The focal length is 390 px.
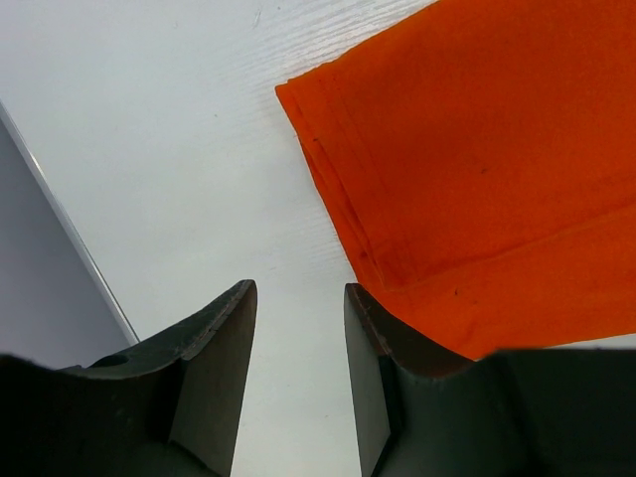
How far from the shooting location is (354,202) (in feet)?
0.733

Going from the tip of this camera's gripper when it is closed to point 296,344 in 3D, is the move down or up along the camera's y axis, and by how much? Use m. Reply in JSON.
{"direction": "down", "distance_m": 0.056}

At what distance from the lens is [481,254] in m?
0.223

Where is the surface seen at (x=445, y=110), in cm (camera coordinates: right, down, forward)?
(6.7, -6.8, 19.7)

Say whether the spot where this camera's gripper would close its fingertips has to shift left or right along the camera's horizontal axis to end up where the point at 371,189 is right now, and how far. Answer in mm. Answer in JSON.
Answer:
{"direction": "right", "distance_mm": 38}

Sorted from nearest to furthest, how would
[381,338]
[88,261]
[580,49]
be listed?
[381,338], [580,49], [88,261]

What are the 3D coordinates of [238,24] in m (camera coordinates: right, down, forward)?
(-0.040, -0.117, 0.205)

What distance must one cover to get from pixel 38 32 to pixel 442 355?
28.6 centimetres

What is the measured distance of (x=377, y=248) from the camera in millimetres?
234

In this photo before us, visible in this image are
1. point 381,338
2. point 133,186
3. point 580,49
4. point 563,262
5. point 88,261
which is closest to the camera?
point 381,338

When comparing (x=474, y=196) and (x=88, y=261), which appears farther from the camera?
(x=88, y=261)

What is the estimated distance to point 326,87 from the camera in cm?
20.1

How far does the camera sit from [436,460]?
5.7 centimetres

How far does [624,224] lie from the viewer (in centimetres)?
20.0

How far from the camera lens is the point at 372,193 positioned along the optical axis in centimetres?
22.0

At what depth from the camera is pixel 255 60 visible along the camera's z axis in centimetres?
21.1

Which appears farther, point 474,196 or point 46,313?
point 46,313

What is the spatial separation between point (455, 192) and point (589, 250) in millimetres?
80

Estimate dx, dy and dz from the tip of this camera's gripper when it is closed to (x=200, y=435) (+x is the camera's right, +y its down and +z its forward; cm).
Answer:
(-1.9, 2.4, -6.6)

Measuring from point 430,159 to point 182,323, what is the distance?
15.9 centimetres

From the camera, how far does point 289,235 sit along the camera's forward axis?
25.0cm

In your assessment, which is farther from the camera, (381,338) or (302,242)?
(302,242)

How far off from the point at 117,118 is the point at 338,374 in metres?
0.230

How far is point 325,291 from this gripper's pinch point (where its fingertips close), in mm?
114

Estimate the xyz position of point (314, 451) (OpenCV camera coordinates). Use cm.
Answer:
(0.0, 17.6, 32.8)

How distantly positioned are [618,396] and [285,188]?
0.215 m

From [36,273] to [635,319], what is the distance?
0.414 meters
